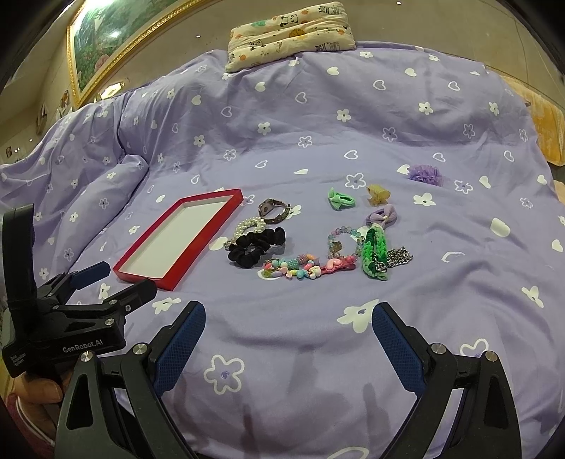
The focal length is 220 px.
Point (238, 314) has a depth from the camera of 222 millimetres.
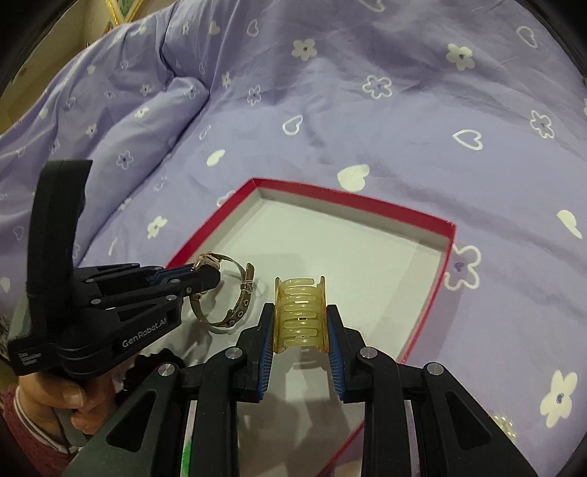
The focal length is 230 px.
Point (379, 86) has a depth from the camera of 237 millimetres.
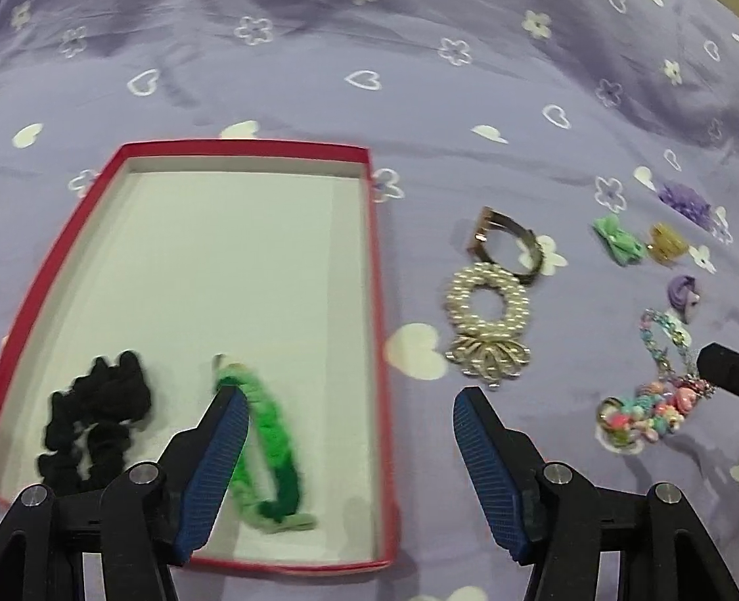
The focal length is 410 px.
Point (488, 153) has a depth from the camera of 358 millimetres.
